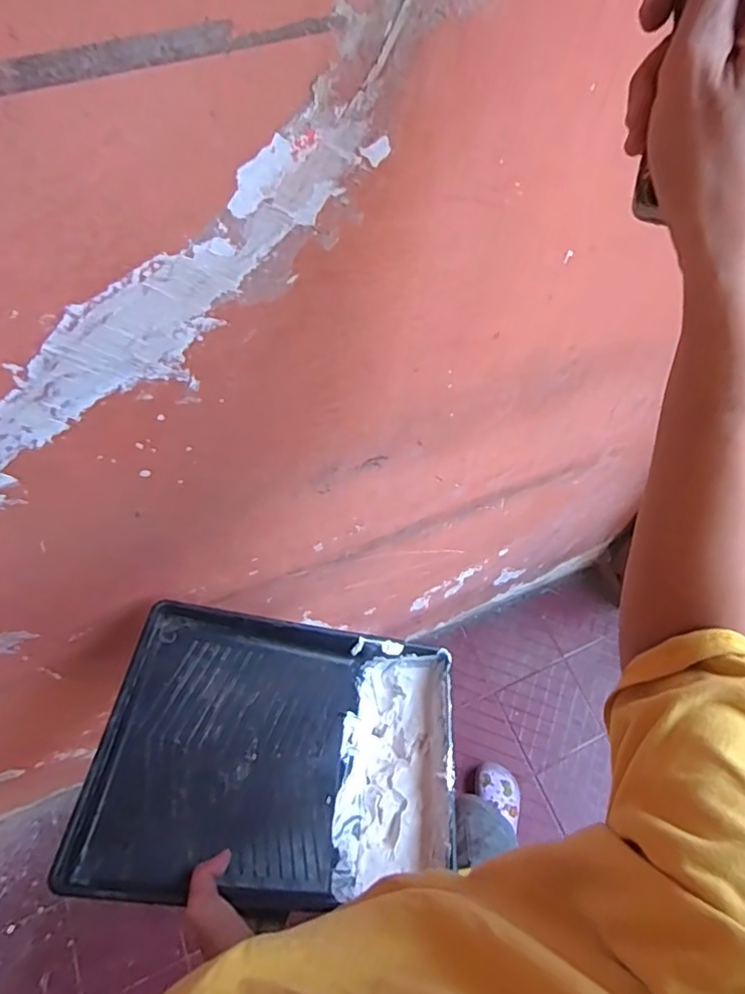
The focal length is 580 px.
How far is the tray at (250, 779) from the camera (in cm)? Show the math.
Edge pixels: (53, 858), (455, 855)
Real span ≈ 42.0 cm
Span in pixels = sqrt((455 - 53)^2 + (858 - 855)^2) = 402 px
Distance = focal length * real span / span in pixels = 580 * 42.0 / 402 = 60.6 cm
